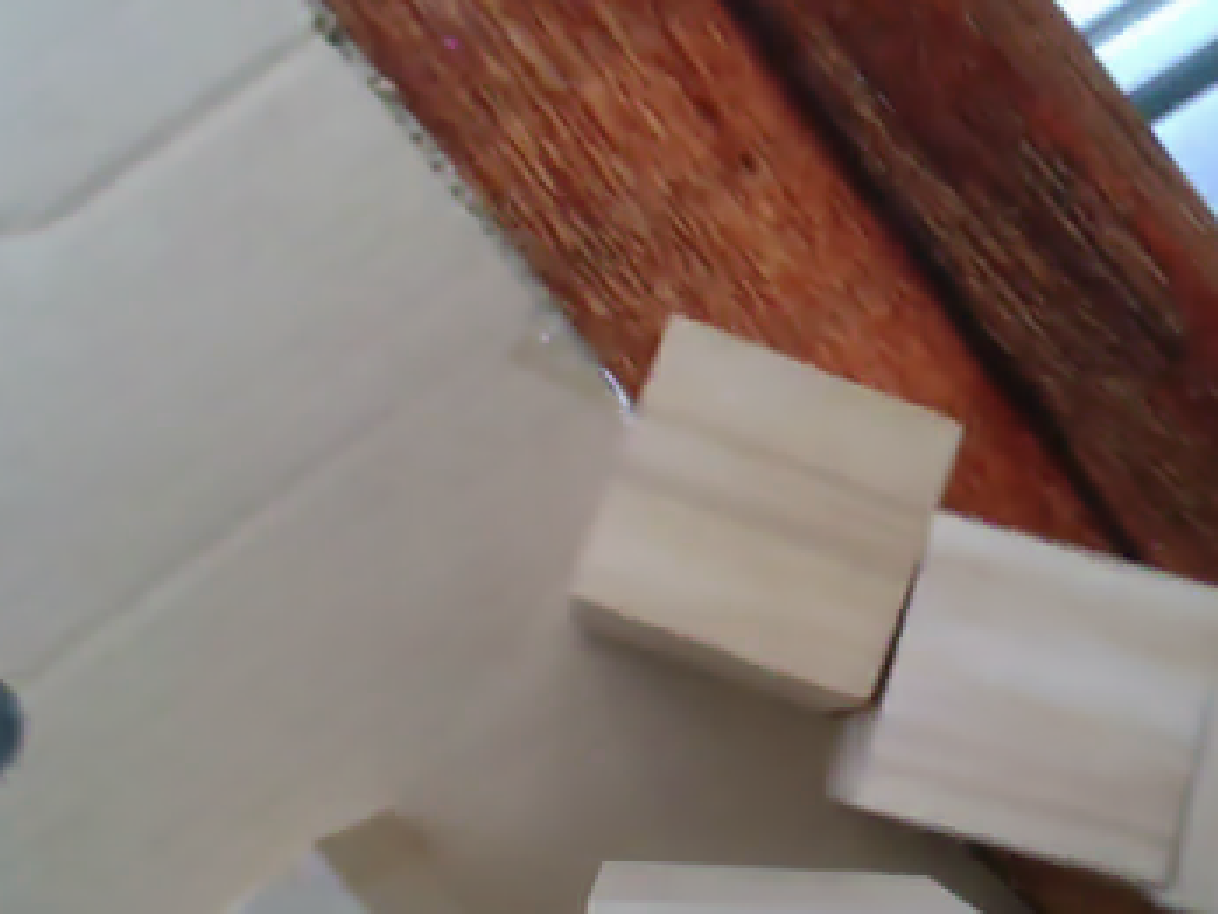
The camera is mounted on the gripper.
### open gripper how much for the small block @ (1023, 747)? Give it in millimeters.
59 millimeters

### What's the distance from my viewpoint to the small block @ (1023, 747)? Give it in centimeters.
29.7 centimeters

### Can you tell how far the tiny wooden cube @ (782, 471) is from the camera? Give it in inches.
11.7 inches

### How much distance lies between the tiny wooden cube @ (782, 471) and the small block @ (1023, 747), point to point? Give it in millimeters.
69 millimeters

